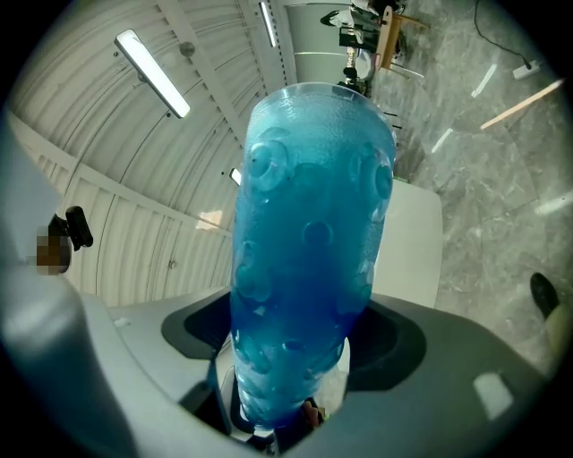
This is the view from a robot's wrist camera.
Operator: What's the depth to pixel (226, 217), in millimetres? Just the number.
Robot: 2698
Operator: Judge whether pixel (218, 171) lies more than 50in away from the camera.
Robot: yes
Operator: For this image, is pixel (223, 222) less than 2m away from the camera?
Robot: no
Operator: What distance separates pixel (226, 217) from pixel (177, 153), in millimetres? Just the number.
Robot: 1532
